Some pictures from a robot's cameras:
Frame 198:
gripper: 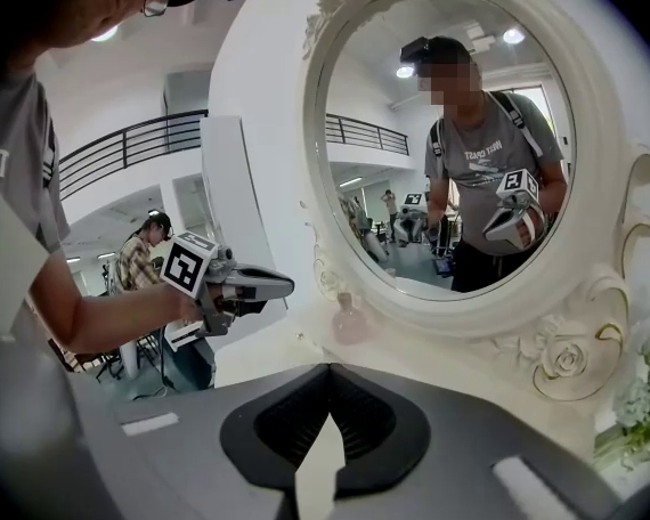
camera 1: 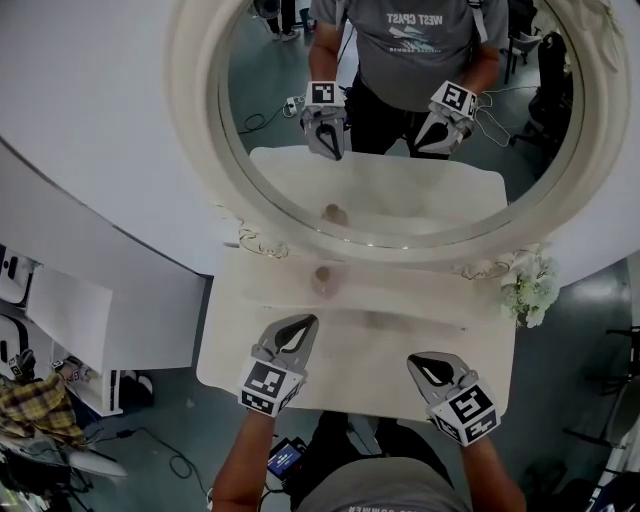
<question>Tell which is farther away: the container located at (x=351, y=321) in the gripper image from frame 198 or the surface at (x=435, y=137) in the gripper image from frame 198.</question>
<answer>the surface at (x=435, y=137) in the gripper image from frame 198</answer>
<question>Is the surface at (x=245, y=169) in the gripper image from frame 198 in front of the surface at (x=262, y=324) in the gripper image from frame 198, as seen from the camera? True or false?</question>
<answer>true</answer>
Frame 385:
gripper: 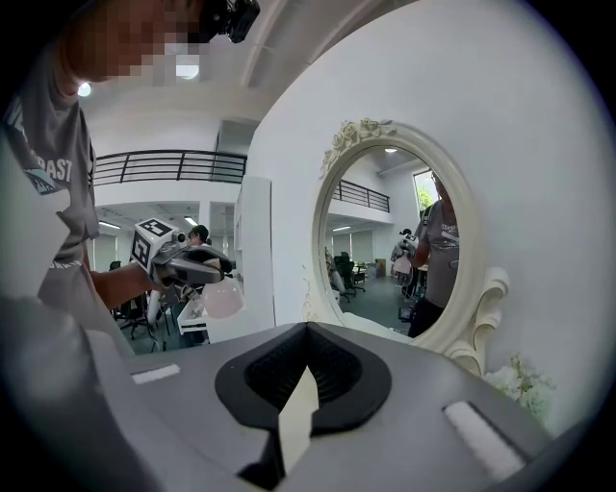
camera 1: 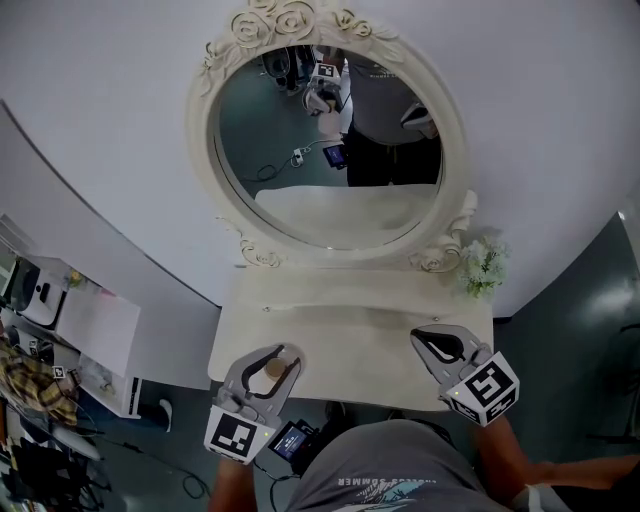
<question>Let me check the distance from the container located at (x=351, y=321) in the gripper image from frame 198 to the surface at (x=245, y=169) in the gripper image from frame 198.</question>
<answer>1113 mm</answer>
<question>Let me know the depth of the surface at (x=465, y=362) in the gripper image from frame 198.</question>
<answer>207 mm</answer>
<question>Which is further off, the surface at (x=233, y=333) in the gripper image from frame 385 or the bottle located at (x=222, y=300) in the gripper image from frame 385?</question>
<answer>the surface at (x=233, y=333) in the gripper image from frame 385</answer>
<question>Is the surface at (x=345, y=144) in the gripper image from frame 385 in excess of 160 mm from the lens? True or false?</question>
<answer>true</answer>
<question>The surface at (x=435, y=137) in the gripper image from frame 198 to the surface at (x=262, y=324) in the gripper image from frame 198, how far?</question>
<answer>1410 mm</answer>
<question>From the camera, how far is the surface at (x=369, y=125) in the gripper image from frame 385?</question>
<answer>298 mm</answer>
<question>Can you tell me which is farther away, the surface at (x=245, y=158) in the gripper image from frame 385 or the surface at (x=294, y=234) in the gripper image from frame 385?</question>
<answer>the surface at (x=245, y=158) in the gripper image from frame 385</answer>
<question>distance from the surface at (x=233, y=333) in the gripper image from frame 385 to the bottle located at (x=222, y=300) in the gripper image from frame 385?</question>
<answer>1170 mm</answer>
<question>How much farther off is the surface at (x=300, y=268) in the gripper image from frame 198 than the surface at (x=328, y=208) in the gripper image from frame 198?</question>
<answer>296 mm</answer>
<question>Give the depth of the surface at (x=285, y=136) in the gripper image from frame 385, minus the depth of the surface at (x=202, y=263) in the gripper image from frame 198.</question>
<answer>761 mm</answer>
